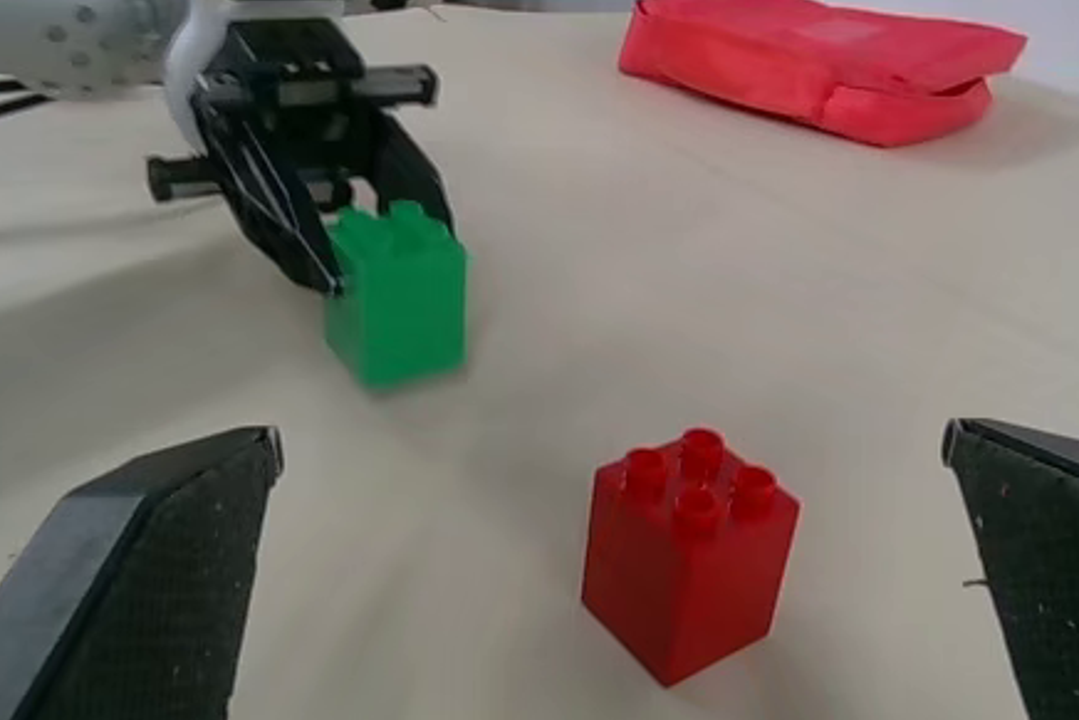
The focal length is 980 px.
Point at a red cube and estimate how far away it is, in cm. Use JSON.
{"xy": [694, 525], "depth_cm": 18.9}
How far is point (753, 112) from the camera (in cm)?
62.1
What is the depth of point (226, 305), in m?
0.336
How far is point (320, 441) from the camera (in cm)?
27.2
